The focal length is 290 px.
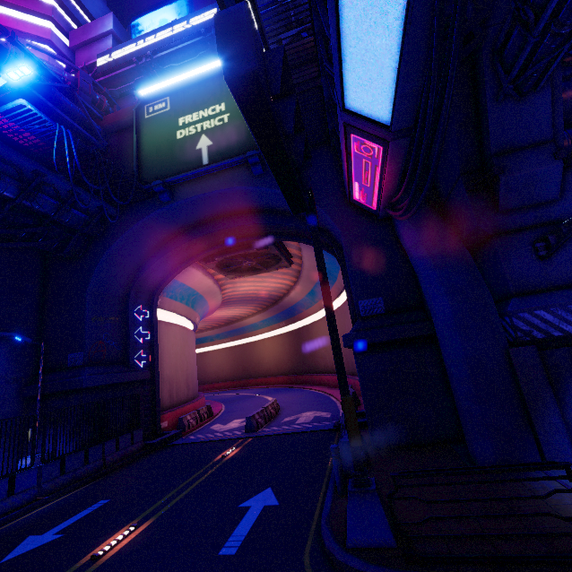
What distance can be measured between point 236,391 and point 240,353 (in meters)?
8.38

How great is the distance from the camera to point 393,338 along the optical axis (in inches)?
401

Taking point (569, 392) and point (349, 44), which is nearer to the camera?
point (349, 44)

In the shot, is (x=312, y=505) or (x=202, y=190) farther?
(x=202, y=190)

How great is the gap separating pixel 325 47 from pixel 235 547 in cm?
1317

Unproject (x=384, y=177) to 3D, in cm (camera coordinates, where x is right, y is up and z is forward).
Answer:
(306, 339, 893)

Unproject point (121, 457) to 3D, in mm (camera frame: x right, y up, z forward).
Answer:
(-7705, -8045, 13436)

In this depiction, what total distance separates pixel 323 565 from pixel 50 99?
20.5 metres

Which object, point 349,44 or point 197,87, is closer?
point 349,44

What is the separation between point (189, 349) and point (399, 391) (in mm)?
20789

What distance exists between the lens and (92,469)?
11.9m

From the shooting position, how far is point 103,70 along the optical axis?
19411 millimetres

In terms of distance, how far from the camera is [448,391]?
31.7 feet

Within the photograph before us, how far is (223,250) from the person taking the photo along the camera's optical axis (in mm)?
19329

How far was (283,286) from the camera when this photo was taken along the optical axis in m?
33.3

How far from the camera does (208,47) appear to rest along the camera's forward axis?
19427mm

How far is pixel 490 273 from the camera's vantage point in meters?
9.48

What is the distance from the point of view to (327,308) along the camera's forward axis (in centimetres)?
636

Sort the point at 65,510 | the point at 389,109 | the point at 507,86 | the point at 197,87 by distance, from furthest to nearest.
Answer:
the point at 197,87 → the point at 65,510 → the point at 507,86 → the point at 389,109

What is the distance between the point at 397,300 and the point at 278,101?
9348 mm

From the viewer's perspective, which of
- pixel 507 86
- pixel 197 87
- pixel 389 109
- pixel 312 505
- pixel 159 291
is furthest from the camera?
pixel 159 291

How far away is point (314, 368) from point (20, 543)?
31.4 m

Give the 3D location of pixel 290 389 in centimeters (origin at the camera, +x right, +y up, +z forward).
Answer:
(51, -1303, 3606)
